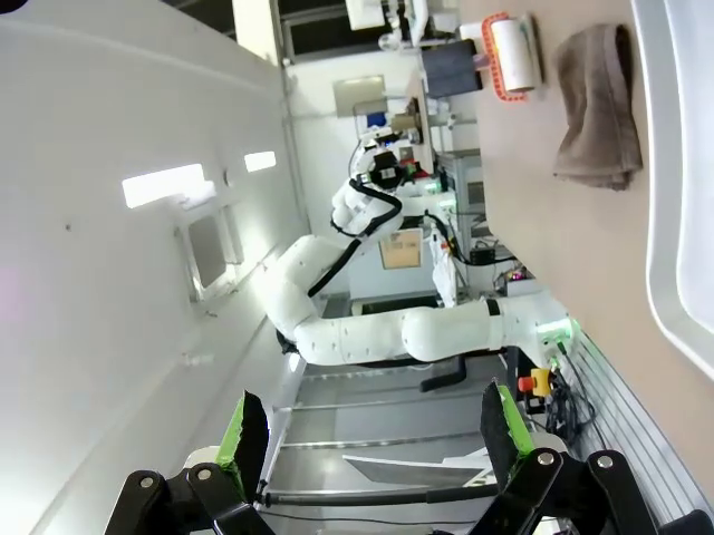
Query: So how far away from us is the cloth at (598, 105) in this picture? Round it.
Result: 32 centimeters.
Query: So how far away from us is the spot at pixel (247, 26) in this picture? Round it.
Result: 462 centimeters.
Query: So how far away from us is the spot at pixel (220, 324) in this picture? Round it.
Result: 318 centimeters.
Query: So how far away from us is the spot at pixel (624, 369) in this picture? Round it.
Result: 38 centimeters.
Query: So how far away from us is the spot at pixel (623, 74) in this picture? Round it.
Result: 30 centimeters.
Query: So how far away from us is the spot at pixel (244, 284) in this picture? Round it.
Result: 374 centimeters.
